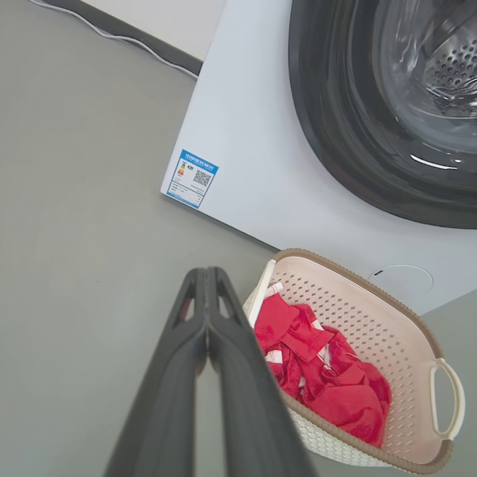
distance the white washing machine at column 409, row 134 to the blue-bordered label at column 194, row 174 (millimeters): 337
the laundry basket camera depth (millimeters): 510
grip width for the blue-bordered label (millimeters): 69
